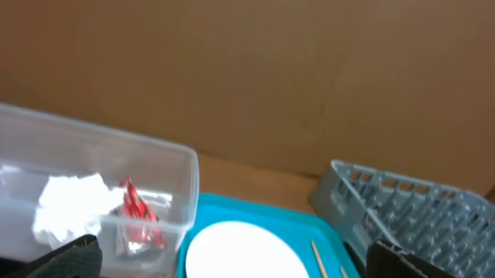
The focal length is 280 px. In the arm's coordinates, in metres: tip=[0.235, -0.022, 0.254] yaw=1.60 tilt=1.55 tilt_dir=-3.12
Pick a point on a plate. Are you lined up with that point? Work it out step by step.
Plate: pixel (245, 268)
Where the gripper would land if it went straight down: below the image
Offset right in the image ≈ 0.104 m
Offset up in the image ≈ 0.219 m
Image right, in the arm's axes = (cos(yaw), sin(yaw)) = (cos(1.60), sin(1.60)) = (-0.029, 1.000)
Image up, in the arm's axes = (-sin(yaw), cos(yaw)) = (-1.000, -0.029)
Move = offset right × image right + offset up × image up = 0.104 × (-0.029, 1.000) + 0.219 × (-1.000, -0.029) = (-0.222, 0.098) m
New position = tip + move = (0.235, -0.022) + (-0.222, 0.098) = (0.013, 0.076) m
Length of the move = √((-0.222)² + 0.098²) = 0.243 m
Lined up (within 0.02 m)? 0.243 ≥ 0.02, so no
